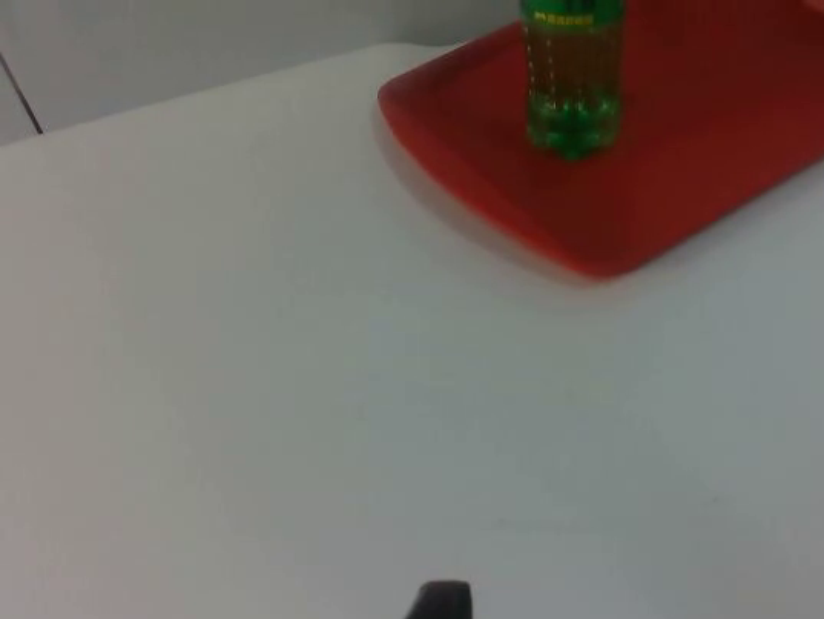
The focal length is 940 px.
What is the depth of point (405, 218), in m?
0.610
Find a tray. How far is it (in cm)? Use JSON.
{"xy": [744, 91], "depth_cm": 67.2}
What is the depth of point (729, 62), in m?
0.697
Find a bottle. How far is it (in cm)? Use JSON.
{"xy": [574, 37], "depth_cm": 56.4}
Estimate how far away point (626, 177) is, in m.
0.618
